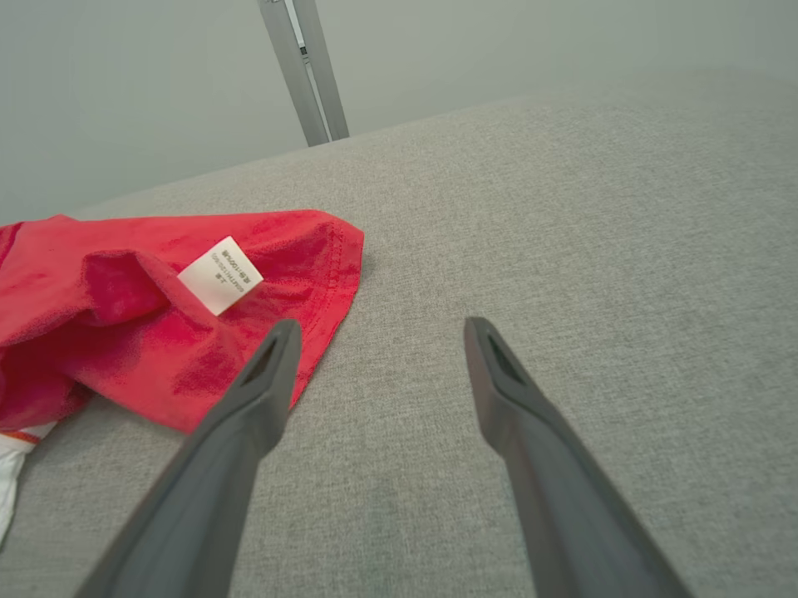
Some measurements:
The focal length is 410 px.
Looking at the gripper camera image, is the white care label near (220, 276) wider than 0.5 inches?
a. Yes b. No
a

If the white care label near (220, 276) stays put, which way does the garment near (51, 312) go to reach it, right or left?
a. right b. left
a

